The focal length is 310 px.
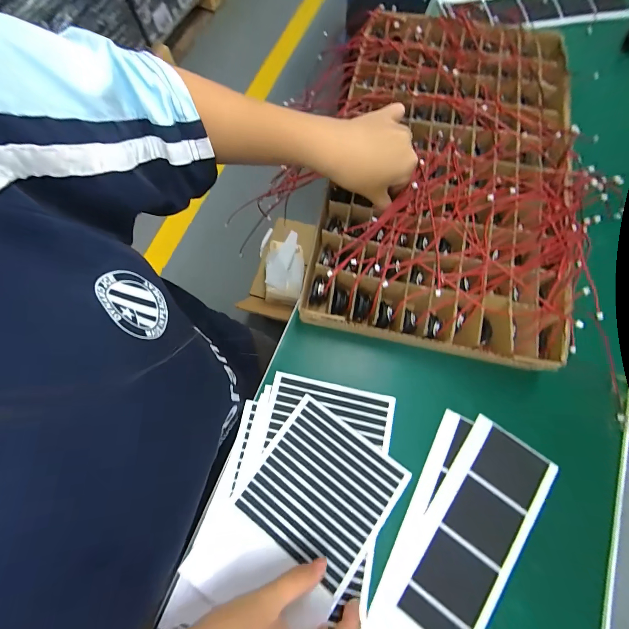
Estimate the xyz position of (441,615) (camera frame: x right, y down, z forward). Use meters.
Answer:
(0.107, 0.253, 0.264)

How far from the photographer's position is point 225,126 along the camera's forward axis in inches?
10.94

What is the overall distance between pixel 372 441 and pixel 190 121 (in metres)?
0.33

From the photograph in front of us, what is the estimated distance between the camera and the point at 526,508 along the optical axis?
0.28 m

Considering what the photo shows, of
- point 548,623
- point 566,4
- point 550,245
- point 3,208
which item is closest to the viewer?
point 3,208

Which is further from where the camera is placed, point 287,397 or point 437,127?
point 437,127

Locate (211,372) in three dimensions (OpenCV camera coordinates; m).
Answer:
(-0.088, 0.050, 0.265)

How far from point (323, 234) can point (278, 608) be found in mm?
314

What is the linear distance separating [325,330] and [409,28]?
426 millimetres

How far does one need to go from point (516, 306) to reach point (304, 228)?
728 mm

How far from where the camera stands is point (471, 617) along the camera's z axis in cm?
26.2

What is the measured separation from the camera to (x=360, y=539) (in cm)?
27.5

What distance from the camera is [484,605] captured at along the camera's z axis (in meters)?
0.26

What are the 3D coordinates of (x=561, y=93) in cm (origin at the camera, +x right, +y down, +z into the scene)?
(30.0, -26.8, 37.5)

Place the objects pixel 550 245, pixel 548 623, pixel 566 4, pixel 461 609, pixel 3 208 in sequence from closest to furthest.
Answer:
pixel 3 208 < pixel 461 609 < pixel 550 245 < pixel 548 623 < pixel 566 4

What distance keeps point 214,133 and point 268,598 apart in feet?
1.26

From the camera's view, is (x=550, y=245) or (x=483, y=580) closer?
(x=483, y=580)

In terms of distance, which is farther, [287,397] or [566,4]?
[566,4]

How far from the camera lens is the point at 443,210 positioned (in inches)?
12.92

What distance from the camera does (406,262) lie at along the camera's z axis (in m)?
0.31

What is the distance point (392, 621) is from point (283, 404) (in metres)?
0.20

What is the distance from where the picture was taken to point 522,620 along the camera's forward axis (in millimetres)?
355

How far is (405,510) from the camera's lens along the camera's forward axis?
284mm
